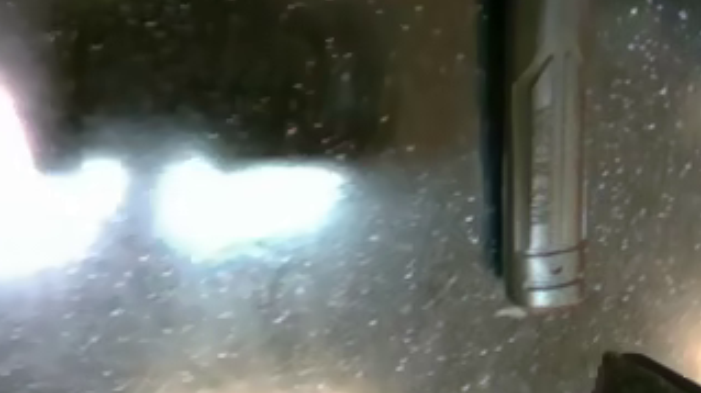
Which one is closer up, point (436, 389) or the hammer at (541, 75)?
Options: the hammer at (541, 75) | point (436, 389)
the hammer at (541, 75)
What's the distance from my viewpoint to point (552, 306)?
Options: 23 centimetres | 35 centimetres | 15 centimetres | 10 centimetres
15 centimetres
From this vantage point, how far off is point (337, 159)?
Options: 9 centimetres | 14 centimetres
14 centimetres
Range to point (493, 194)?
Options: 15 centimetres | 44 centimetres | 75 centimetres | 26 centimetres
15 centimetres
Can you estimate how far point (337, 159) is from point (436, 389)?
Options: 10 centimetres | 4 centimetres | 6 centimetres | 15 centimetres
6 centimetres
How far into the scene is point (686, 5), counting from the camera?
Options: 14 centimetres | 20 centimetres
14 centimetres
